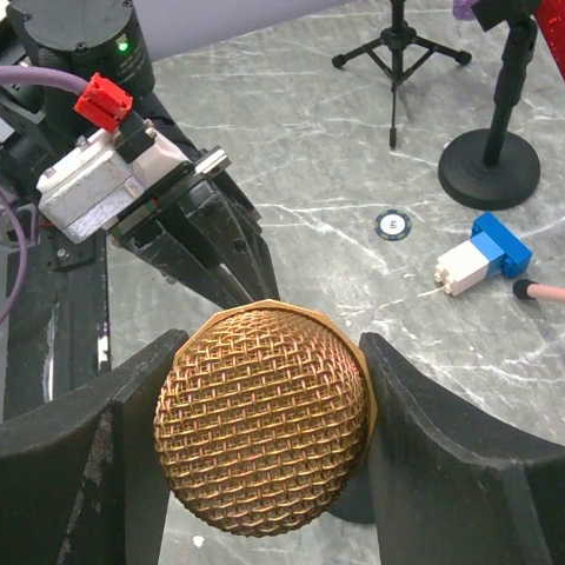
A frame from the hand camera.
In the real world, how wide is the gold microphone at (263, 419), in millimeters? No need to be exact. Just the number. Don't guess: give "NOT_FOUND" if it isn't shown.
=> 48
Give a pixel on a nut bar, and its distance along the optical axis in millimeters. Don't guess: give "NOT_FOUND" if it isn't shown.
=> NOT_FOUND
